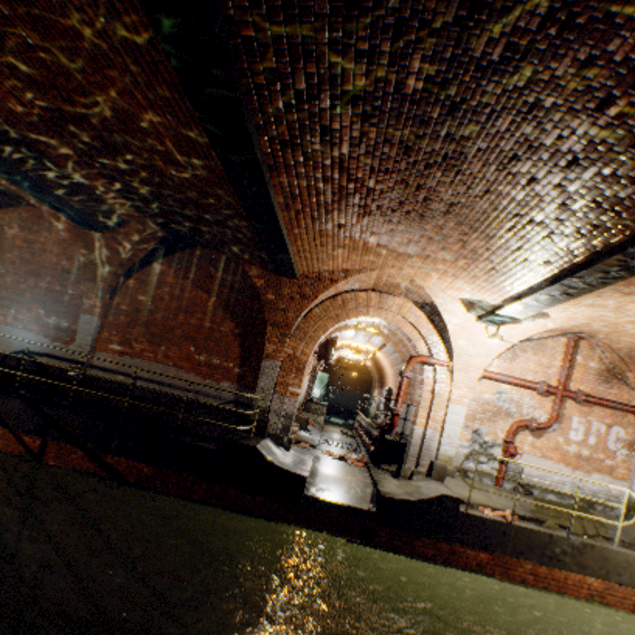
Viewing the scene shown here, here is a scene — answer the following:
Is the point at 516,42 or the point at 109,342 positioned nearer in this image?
the point at 516,42

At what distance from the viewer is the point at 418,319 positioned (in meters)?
13.2

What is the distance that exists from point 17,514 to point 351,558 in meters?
7.45

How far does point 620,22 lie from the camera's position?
3.56m

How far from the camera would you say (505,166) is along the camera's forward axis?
5.72 meters

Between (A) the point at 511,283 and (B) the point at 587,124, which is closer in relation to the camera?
(B) the point at 587,124

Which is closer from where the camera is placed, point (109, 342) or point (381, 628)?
point (381, 628)

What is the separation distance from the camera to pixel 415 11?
12.8 feet

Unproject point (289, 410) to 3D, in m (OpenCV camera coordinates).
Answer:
(-0.74, 2.55, 13.09)

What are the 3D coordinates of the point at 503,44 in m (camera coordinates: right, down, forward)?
(1.44, -2.07, 4.03)

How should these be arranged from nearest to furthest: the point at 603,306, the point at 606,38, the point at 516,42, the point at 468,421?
the point at 606,38 → the point at 516,42 → the point at 603,306 → the point at 468,421

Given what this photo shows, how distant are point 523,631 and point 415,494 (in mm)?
3598

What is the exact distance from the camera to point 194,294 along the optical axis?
13.6 meters

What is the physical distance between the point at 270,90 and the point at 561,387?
11042mm

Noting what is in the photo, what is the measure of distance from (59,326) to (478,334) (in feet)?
36.3

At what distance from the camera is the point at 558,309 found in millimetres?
10169

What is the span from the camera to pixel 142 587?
1035cm

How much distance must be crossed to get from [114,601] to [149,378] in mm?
5424

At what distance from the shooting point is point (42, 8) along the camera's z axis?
508 centimetres

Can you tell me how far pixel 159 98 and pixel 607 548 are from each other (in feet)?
38.2

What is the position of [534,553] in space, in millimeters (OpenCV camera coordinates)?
(4661, 5086, 10127)

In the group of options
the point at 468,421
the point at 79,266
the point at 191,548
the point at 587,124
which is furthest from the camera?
the point at 79,266

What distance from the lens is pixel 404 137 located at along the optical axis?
18.6 feet
